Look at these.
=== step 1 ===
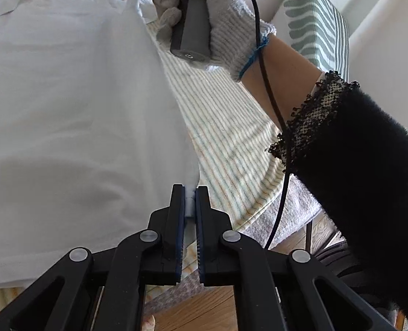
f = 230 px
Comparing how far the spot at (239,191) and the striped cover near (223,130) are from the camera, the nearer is the spot at (239,191).
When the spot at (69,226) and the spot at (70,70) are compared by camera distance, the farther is the spot at (70,70).
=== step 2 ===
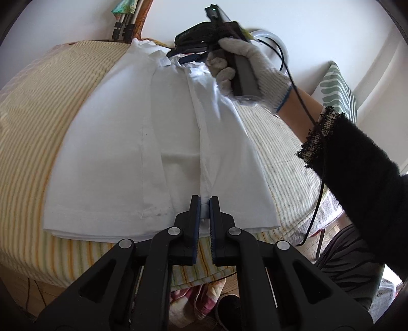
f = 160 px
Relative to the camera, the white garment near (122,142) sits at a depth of 128 mm.
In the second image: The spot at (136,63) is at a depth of 230 mm.
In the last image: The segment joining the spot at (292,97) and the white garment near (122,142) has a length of 216 mm.
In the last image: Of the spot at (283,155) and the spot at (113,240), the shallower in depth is the spot at (113,240).
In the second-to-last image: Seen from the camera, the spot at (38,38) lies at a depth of 173 mm.
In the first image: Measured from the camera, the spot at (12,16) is 158 mm away.
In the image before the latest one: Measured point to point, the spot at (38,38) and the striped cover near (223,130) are 250 mm apart.
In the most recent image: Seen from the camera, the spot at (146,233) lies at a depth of 95 mm.
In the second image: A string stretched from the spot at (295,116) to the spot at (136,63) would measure 285 mm.
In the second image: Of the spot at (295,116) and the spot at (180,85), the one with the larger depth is the spot at (180,85).
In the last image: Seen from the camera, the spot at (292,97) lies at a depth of 180 mm.
